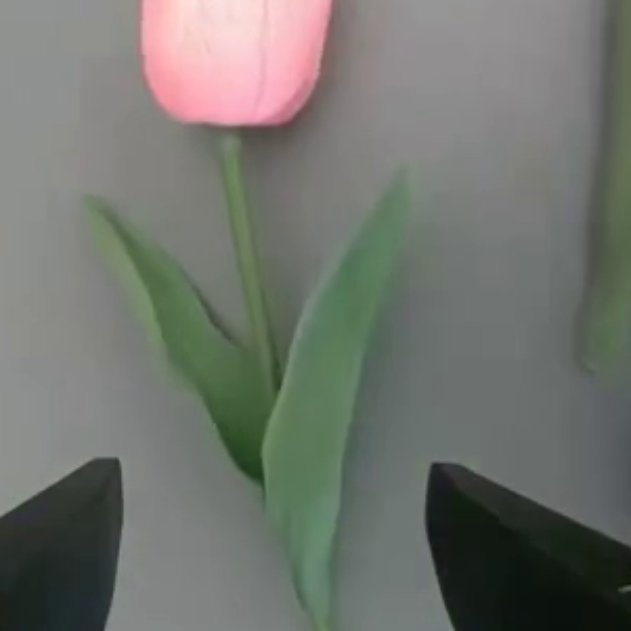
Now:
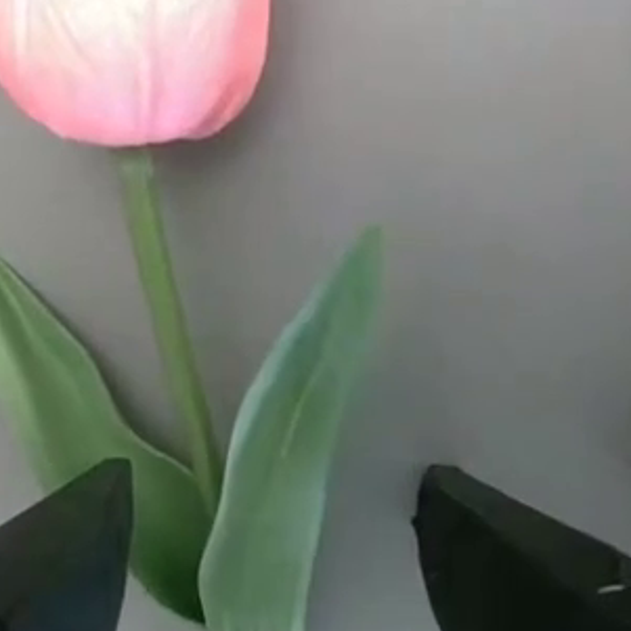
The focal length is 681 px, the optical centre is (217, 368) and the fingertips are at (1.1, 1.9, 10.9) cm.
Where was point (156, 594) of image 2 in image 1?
[229, 452]
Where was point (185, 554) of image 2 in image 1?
[252, 427]
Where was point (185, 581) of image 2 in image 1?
[251, 448]
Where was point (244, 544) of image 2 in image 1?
[297, 420]
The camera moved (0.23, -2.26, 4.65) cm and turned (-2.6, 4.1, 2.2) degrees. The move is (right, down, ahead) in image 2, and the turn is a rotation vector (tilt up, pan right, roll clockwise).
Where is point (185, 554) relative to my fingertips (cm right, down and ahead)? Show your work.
Same point in image 1: (252, 427)
Lens distortion: small
With the camera's turn undone = (252, 427) rotated by (2.6, -4.1, -2.2) degrees = (205, 395)
Shift in y = 395 − 554 = -159 px
Pixels from centre = 395 − 368 = 27 px
Depth = (focal length × move down − pixels from centre × move ahead) / shift = (681 × (-2.26) − 27 × 4.65) / (-159) = (-1539.06 − 125.55) / (-159) = -1664.61 / (-159) = 10.5 cm
Right of the camera = (x − centre x) × depth / focal length = (185 − 217) × 10.5 / 681 = -0.5 cm
Down from the camera = (y − centre y) × depth / focal length = (554 − 368) × 10.5 / 681 = 2.9 cm
From the fingertips = (right, down, depth) − fingertips = (-0.5, 2.9, 10.5) − (1.1, 1.9, 10.9) = (-1.6, 1.0, -0.4) cm
Between the fingers? yes
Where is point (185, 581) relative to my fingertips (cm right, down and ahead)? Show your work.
Same point in image 1: (251, 448)
Lens distortion: small
With the camera's turn undone = (251, 448) rotated by (2.6, -4.1, -2.2) degrees = (205, 416)
Shift in y = 416 − 581 = -165 px
Pixels from centre = 416 − 368 = 48 px
Depth = (focal length × move down − pixels from centre × move ahead) / shift = (681 × (-2.26) − 48 × 4.65) / (-165) = (-1539.06 − 223.2) / (-165) = -1762.26 / (-165) = 10.7 cm
Right of the camera = (x − centre x) × depth / focal length = (185 − 217) × 10.7 / 681 = -0.5 cm
Down from the camera = (y − centre y) × depth / focal length = (581 − 368) × 10.7 / 681 = 3.3 cm
From the fingertips = (right, down, depth) − fingertips = (-0.5, 3.3, 10.7) − (1.1, 1.9, 10.9) = (-1.6, 1.4, -0.2) cm
Between the fingers? maybe
